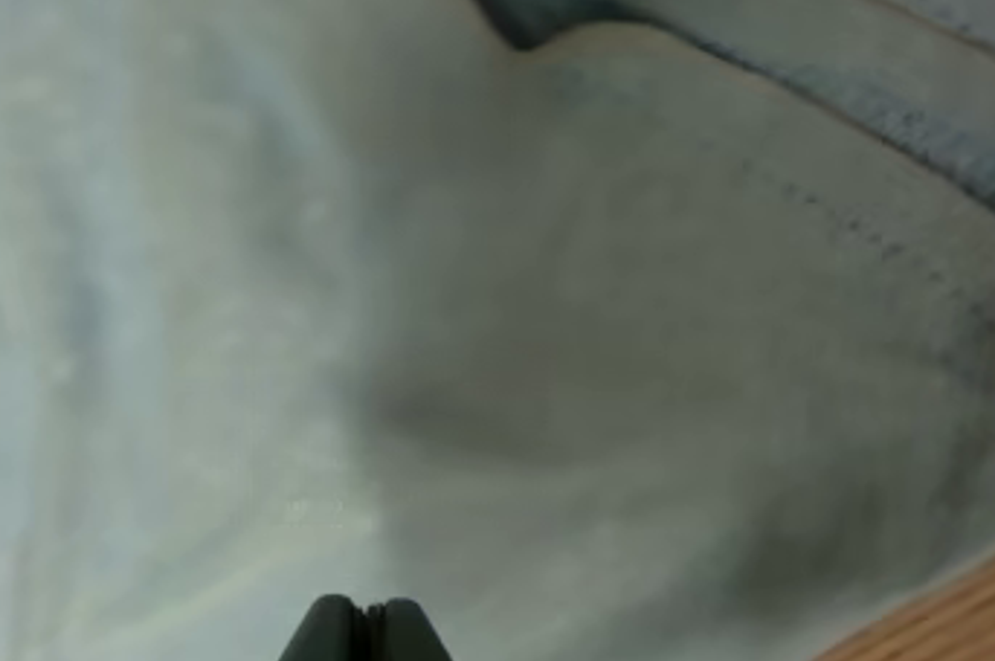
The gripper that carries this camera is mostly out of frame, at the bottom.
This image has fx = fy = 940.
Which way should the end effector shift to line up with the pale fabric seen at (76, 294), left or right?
Left, judging by the image.
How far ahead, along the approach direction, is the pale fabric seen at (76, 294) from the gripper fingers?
Roughly 2.4 in.
